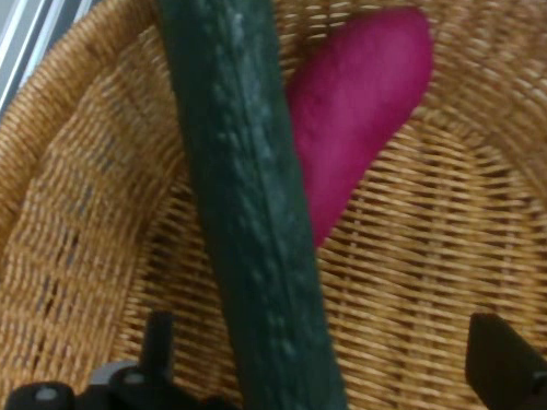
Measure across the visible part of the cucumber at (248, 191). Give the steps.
Physical span: about 3.7 cm
Endpoints: (197, 201), (301, 181)
Apparent span = sqrt((301 - 197)^2 + (201 - 181)^2) = 106 px
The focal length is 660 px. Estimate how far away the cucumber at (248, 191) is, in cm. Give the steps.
Distance = focal length * physical span / apparent span = 660 * 3.7 / 106 = 23.0 cm
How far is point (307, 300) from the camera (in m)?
0.220
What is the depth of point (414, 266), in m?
0.268
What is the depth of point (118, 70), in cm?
27.4
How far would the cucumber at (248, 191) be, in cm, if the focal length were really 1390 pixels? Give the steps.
Distance = focal length * physical span / apparent span = 1390 * 3.7 / 106 = 48.5 cm
